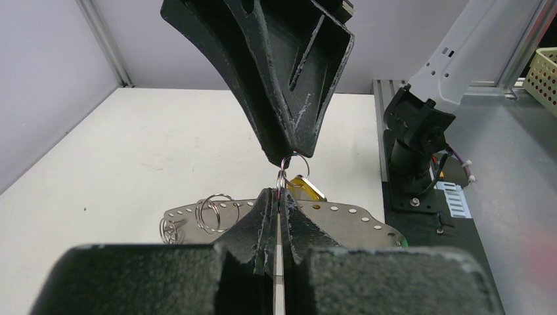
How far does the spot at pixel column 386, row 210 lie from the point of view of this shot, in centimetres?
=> It's about 44.9 centimetres away.
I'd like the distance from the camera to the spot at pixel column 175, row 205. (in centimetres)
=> 48.4 centimetres, roughly.
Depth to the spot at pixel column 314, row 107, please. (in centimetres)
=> 16.3 centimetres, roughly.
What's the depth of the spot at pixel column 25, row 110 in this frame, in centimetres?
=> About 55.1 centimetres.
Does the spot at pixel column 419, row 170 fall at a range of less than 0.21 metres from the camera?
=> no
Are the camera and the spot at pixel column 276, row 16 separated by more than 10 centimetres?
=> yes
